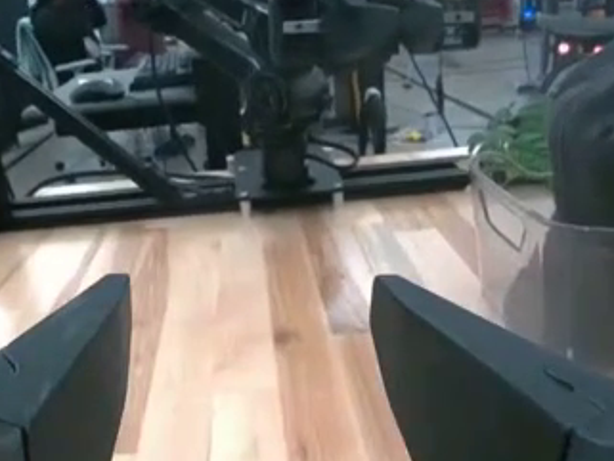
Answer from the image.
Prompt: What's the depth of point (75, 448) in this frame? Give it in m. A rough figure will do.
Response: 0.07 m

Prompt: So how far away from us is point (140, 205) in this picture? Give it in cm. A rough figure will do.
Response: 73 cm

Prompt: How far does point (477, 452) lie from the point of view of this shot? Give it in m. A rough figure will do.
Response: 0.08 m

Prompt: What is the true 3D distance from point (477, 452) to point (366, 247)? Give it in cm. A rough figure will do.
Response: 54 cm

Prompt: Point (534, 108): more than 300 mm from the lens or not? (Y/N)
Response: Y

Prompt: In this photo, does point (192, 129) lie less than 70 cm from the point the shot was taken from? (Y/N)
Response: N

